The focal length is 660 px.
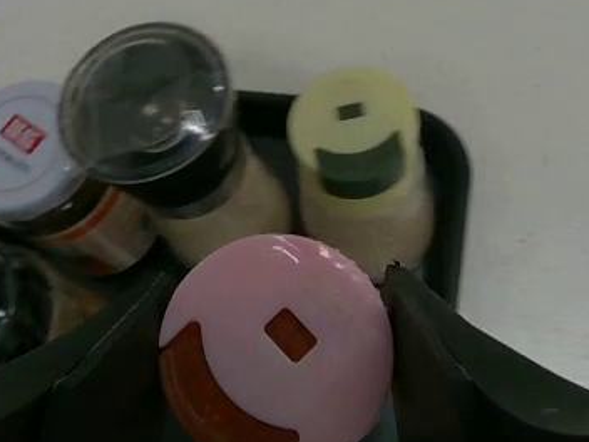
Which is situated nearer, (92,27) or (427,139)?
(427,139)

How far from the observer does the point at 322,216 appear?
10.45 inches

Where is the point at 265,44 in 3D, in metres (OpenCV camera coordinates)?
(-0.017, -0.104, 0.386)

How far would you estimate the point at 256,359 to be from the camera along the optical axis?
12.7 cm

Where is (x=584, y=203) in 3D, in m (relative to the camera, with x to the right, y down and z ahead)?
(0.142, -0.009, 0.319)

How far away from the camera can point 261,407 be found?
126 millimetres

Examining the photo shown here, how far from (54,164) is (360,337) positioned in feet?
0.590

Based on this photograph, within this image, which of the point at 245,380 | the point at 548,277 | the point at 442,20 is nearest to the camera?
the point at 245,380

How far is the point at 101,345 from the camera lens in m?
0.100

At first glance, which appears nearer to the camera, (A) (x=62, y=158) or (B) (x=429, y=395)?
(B) (x=429, y=395)

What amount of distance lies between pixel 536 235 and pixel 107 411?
0.872 feet

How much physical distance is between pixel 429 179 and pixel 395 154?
0.107 m

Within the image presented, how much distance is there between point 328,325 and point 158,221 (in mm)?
171

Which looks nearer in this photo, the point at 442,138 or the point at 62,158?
the point at 62,158

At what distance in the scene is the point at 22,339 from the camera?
236 mm

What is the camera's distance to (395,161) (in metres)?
0.233

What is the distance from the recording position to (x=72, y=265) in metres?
0.324

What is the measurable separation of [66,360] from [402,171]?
16.6cm

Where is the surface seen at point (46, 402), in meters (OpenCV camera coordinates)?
(-0.029, 0.021, 0.078)

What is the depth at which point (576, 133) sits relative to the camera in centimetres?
33.3

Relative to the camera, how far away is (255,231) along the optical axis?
29.5cm

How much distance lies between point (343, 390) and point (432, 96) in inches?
10.18

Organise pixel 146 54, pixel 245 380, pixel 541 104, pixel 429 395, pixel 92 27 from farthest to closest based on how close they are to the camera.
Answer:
1. pixel 92 27
2. pixel 541 104
3. pixel 146 54
4. pixel 245 380
5. pixel 429 395
